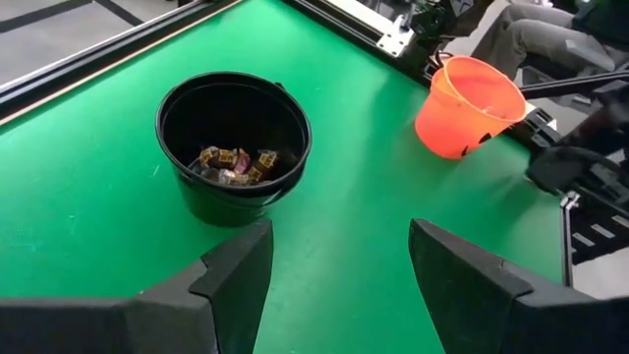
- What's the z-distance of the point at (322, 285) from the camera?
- 36.3 centimeters or so.
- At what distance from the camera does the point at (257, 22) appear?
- About 60.5 centimeters.
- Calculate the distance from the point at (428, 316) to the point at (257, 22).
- I get 57.3 centimeters.
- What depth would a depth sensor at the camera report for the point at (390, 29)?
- Maybe 70.8 centimeters.
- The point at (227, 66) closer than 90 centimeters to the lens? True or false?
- True
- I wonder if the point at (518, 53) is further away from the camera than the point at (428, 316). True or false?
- True
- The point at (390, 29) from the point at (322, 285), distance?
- Best guess: 59.3 centimeters.
